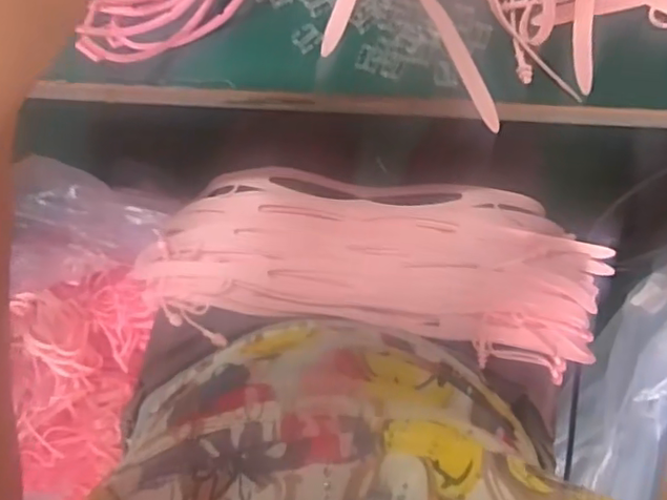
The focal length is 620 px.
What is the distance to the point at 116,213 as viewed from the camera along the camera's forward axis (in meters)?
0.708

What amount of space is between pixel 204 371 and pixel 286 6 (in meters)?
0.287

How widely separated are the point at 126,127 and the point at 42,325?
1.183ft

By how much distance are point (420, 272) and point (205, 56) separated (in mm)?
248

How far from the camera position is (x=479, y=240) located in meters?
0.548

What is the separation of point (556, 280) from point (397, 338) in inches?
6.28

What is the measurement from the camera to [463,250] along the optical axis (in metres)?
0.545

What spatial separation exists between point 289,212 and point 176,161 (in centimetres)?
66.9

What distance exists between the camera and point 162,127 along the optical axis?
112.6cm

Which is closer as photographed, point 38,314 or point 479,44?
point 479,44

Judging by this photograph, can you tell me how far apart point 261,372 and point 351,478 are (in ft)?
0.527

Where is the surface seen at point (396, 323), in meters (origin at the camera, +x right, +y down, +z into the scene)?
(0.053, 0.062, 0.527)

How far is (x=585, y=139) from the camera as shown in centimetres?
104.7

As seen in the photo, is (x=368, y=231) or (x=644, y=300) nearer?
(x=368, y=231)

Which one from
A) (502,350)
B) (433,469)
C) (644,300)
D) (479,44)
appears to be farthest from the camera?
(644,300)

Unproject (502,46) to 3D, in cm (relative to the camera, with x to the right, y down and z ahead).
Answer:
(12.2, -14.7, 45.1)

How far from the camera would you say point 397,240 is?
21.84 inches

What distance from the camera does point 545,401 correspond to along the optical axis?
54.5 cm

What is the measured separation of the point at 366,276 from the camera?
538 millimetres

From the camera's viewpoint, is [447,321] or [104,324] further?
[104,324]

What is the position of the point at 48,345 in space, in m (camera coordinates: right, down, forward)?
(-0.416, 0.139, 0.911)

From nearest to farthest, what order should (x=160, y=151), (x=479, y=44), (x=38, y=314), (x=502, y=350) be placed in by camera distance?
(x=479, y=44) → (x=502, y=350) → (x=38, y=314) → (x=160, y=151)

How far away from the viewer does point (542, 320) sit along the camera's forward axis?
53.5 cm
